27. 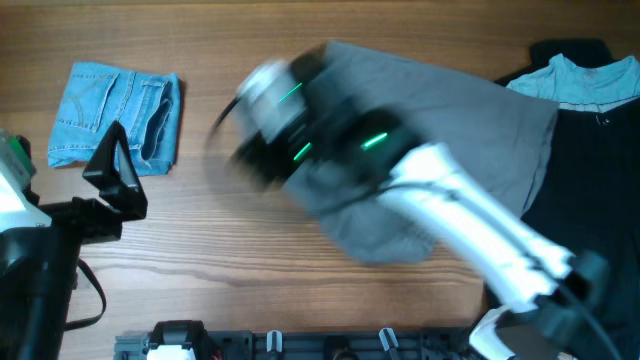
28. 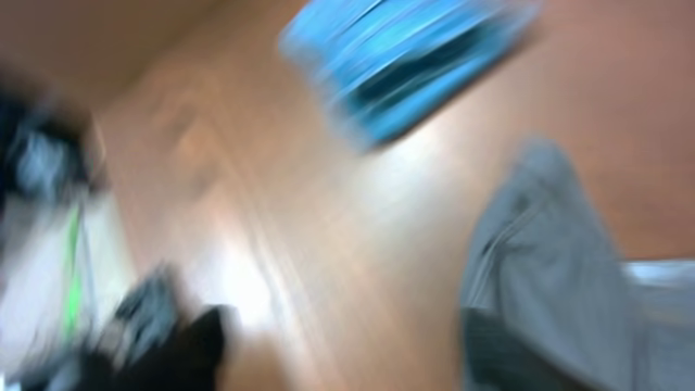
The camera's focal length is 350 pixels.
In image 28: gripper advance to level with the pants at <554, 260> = 192 mm
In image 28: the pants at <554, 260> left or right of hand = right
